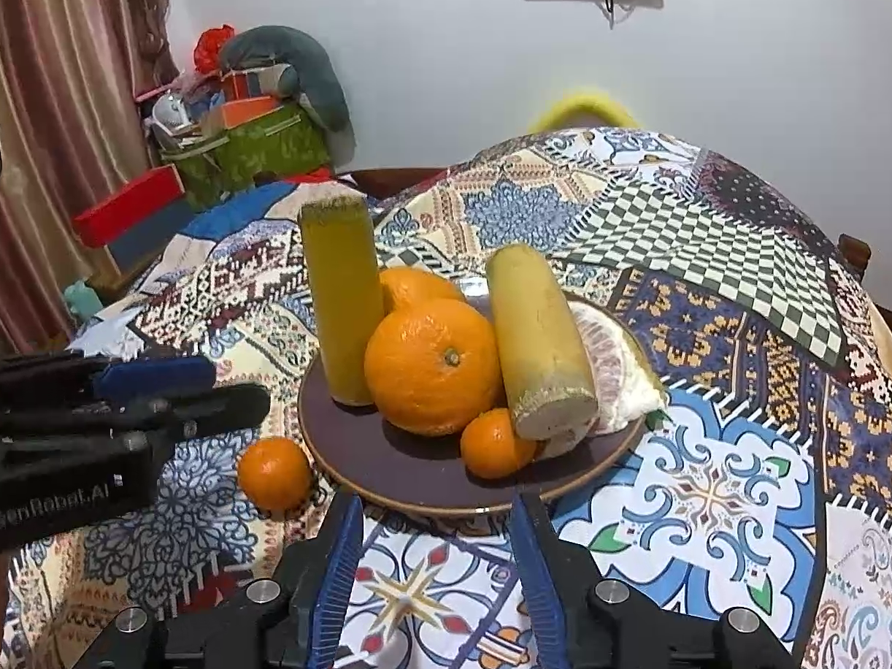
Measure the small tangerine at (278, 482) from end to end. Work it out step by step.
Real span ~ 3.6 cm
Edge pixels: (257, 440), (291, 508)
Span in the image = sqrt((291 - 257)**2 + (508 - 440)**2) = 76 px
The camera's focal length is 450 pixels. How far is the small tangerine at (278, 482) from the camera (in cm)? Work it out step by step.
Depth = focal length * real span / span in the image = 450 * 3.6 / 76 = 21.3 cm
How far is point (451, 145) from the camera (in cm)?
140.2
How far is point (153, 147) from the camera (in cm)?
139.8
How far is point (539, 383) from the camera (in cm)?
16.2
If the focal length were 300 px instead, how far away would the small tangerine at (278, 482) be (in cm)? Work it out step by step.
Depth = focal length * real span / span in the image = 300 * 3.6 / 76 = 14.2 cm
